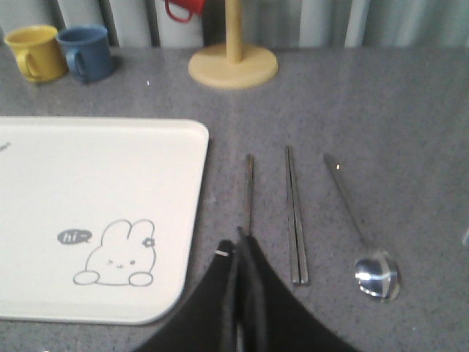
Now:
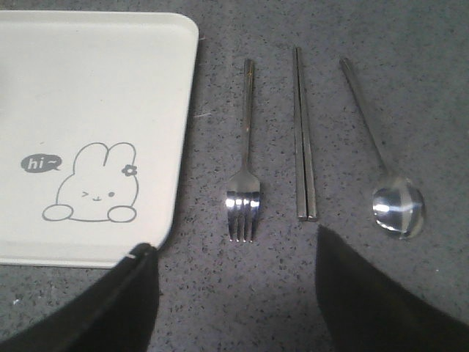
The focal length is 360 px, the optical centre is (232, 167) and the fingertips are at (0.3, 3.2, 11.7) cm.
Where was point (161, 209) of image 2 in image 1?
[175, 275]
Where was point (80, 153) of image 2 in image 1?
[107, 228]
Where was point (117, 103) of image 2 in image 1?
[140, 188]
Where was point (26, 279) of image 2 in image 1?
[56, 334]
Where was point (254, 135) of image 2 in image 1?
[254, 214]
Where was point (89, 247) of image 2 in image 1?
[112, 307]
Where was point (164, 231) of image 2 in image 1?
[176, 293]
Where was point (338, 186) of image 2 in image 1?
[325, 256]
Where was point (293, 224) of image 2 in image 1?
[288, 288]
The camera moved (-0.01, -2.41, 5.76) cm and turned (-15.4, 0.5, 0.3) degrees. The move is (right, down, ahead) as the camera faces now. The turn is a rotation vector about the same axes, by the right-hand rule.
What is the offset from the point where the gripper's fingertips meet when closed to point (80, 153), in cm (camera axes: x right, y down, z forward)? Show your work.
In image 1: (107, 228)
Lens distortion: small
Corrected for the turn = (107, 228) rotated by (15.4, -0.5, -0.3) degrees = (105, 131)
Parallax in x = 105 − 80 = 25 px
Pixels from centre = 105 − 232 = -127 px
Depth = (focal length × move right − pixels from centre × move ahead) ÷ parallax = (360 × (-0.01) − (-127) × 5.76) ÷ 25 = (-3.6 − (-731.52)) ÷ 25 = 727.92 ÷ 25 = 29.1 cm
Right of the camera = (x − centre x) × depth ÷ focal length = (80 − 232) × 29.1 ÷ 360 = -12.3 cm
Down from the camera = (y − centre y) × depth ÷ focal length = (153 − 167) × 29.1 ÷ 360 = -1.1 cm
Offset = (right, down, depth) − fingertips = (-12.3, -1.1, 29.1) − (0.3, 3.2, 11.7) = (-12.6, -4.3, 17.4) cm
Would closing now pinch that exact spot? no
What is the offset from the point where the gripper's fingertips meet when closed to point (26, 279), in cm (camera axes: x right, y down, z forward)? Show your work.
In image 1: (56, 334)
Lens distortion: small
Corrected for the turn = (56, 334) rotated by (15.4, -0.5, -0.3) degrees = (67, 228)
Parallax in y = 228 − 279 = -51 px
Pixels from centre = 228 − 167 = 61 px
Depth = (focal length × move down − pixels from centre × move ahead) ÷ parallax = (360 × (-2.41) − 61 × 5.76) ÷ (-51) = (-867.6 − 351.36) ÷ (-51) = -1218.96 ÷ (-51) = 23.9 cm
Right of the camera ≈ -13.5 cm
Down from the camera ≈ 7.4 cm
Offset = (right, down, depth) − fingertips = (-13.5, 7.4, 23.9) − (0.3, 3.2, 11.7) = (-13.8, 4.2, 12.2) cm
Would closing now pinch that exact spot? no
